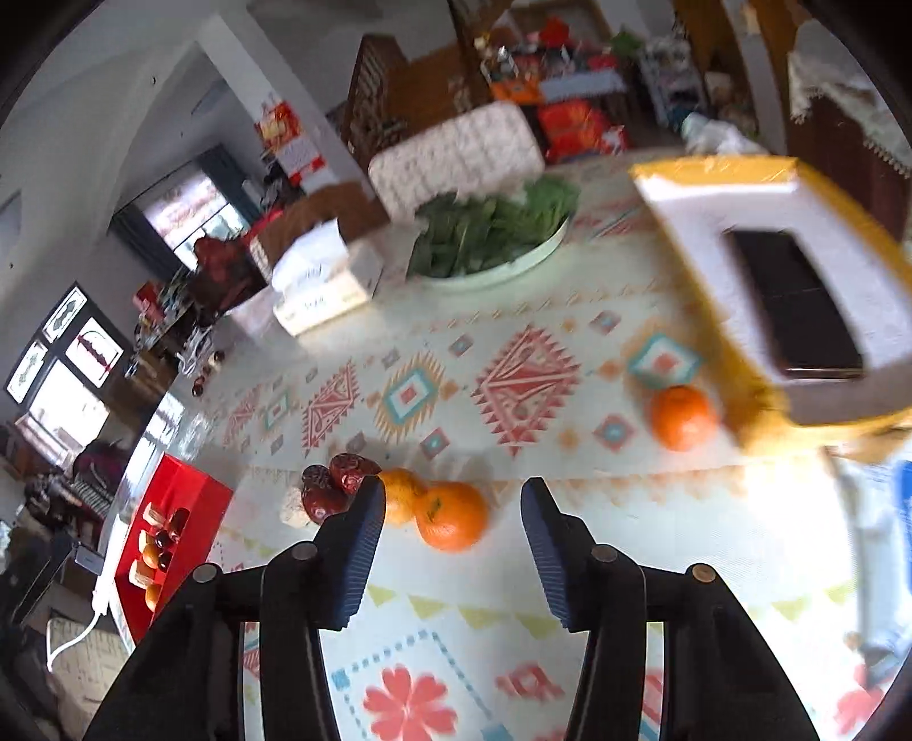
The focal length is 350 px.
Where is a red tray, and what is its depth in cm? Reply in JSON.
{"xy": [175, 484], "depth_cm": 38.8}
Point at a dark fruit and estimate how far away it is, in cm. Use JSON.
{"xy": [349, 469], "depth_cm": 21.2}
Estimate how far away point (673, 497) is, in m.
0.138
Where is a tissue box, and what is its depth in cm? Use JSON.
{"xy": [308, 304], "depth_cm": 41.3}
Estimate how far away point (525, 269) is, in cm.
29.8
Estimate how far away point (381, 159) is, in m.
0.722
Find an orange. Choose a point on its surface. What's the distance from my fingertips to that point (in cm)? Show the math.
Where the fingertips would meet: pixel (453, 490), depth ≈ 12.9 cm
Orange: pixel (451, 516), depth ≈ 15.6 cm
Forward = object depth − fingertip depth = 15.6 − 12.9 = 2.7 cm
Right of the fingertips ≈ -0.1 cm
Down from the fingertips ≈ 2.1 cm
Distance = √(forward² + right² + down²) = √(2.7² + (-0.1)² + 2.1²) = 3.4 cm
